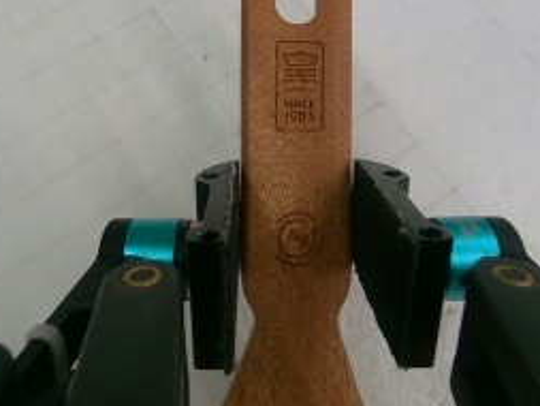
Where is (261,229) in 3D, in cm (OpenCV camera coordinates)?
(-0.2, 0.5, 9.3)

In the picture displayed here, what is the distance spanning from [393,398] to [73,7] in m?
0.173

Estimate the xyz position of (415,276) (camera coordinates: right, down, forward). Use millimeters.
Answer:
(22, 11, 73)

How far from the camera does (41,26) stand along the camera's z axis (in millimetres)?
164

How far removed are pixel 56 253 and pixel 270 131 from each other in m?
0.093

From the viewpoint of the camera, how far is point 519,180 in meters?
0.161

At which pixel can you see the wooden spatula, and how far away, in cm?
(293,131), 8.7 cm

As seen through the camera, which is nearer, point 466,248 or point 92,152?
point 466,248

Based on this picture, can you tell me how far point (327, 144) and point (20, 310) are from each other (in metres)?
0.110

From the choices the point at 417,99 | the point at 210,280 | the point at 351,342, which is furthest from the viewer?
the point at 417,99

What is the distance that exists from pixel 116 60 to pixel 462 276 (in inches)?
5.39

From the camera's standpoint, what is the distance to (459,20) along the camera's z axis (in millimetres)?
177

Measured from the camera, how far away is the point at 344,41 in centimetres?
8.7

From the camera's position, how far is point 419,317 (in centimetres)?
7.5

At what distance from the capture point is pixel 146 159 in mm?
154

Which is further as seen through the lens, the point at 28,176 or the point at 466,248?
the point at 28,176

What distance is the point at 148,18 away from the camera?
168 mm

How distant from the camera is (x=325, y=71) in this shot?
3.38 inches
